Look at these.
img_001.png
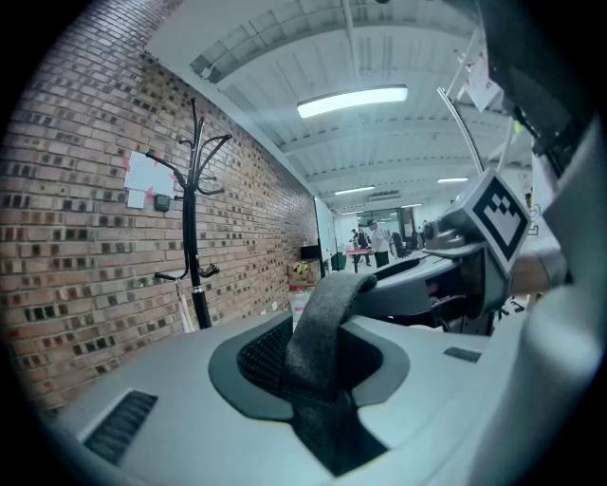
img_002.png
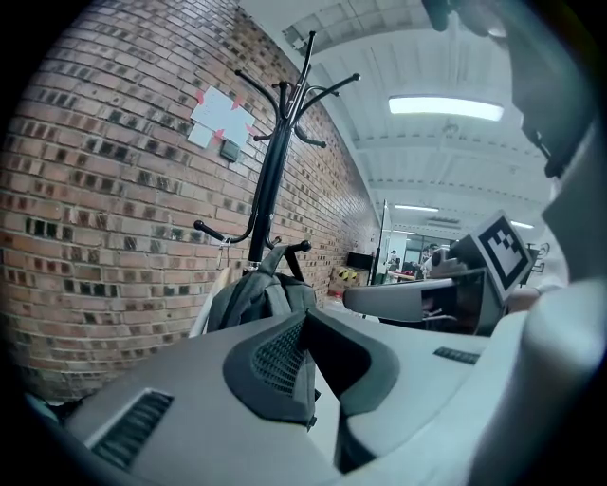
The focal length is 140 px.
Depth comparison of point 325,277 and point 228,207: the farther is point 325,277.
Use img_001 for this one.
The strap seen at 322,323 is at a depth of 0.08 m.
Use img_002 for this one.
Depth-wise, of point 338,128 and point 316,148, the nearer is point 316,148.
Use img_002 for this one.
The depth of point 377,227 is 3.65 m.
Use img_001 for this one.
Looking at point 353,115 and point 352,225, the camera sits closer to point 353,115.
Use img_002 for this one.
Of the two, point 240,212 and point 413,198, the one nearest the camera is point 240,212.
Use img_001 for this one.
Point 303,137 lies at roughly 2.02 m from the camera.
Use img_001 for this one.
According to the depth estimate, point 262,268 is 1.45 m from the camera.
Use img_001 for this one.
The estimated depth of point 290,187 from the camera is 2.32 m.
